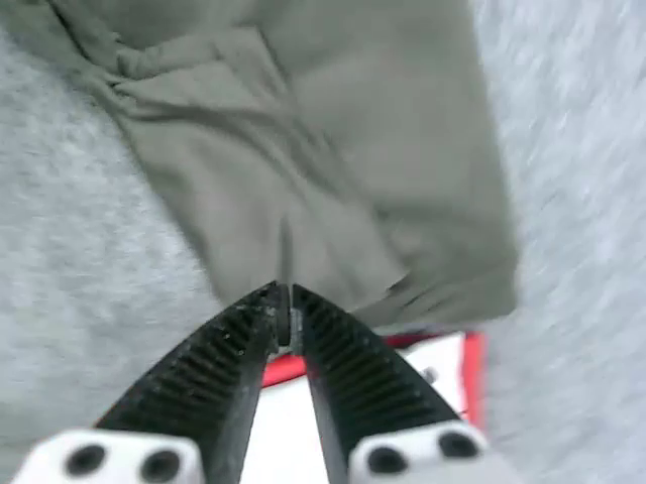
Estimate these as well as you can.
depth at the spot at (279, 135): 19 centimeters.
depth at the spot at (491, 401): 25 centimeters.
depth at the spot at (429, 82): 18 centimeters.
